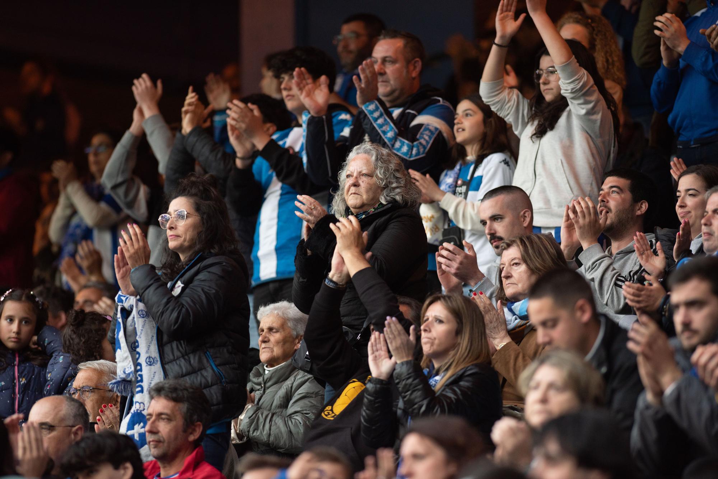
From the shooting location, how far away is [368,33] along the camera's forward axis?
14414 millimetres

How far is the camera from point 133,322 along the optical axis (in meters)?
8.30

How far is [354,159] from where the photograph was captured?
905 cm

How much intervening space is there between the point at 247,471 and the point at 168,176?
21.9 feet

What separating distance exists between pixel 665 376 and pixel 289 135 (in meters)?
6.76

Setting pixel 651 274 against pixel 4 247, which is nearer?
pixel 651 274

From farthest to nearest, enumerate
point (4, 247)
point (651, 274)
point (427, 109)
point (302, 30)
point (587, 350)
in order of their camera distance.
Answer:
point (302, 30)
point (4, 247)
point (427, 109)
point (651, 274)
point (587, 350)

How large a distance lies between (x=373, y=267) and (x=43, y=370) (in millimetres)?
2937

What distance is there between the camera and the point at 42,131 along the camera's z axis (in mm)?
20719

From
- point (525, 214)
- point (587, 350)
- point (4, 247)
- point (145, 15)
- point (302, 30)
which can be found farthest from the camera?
point (145, 15)

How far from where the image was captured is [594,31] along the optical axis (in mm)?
11766

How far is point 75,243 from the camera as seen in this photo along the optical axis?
15766 mm

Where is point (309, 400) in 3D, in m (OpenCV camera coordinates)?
(-0.24, 0.79, 9.53)

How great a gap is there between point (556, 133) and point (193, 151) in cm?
292

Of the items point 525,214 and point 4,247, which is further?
point 4,247

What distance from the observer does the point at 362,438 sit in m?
7.51

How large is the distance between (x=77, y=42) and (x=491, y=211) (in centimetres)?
1527

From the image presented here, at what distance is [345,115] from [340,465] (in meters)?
6.47

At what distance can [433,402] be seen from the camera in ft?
22.5

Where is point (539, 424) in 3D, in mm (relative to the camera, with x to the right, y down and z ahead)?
(524, 538, 5625)

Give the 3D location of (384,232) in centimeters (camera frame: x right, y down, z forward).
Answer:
(11, -3, 862)

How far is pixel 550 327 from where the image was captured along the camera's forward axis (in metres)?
6.23
